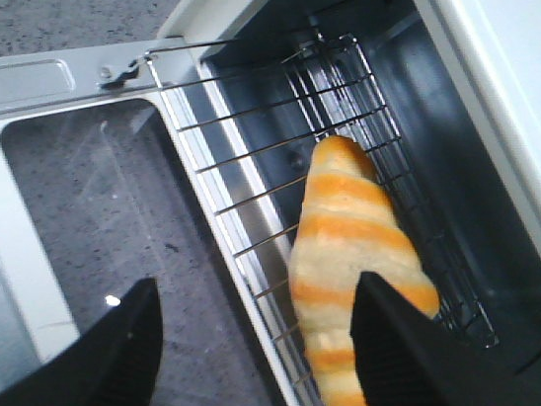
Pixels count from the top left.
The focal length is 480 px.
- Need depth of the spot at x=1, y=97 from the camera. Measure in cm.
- 23.0 centimetres
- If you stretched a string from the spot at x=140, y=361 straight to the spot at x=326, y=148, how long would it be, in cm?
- 20.0 centimetres
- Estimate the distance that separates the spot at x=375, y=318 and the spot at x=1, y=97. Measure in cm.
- 21.3 centimetres
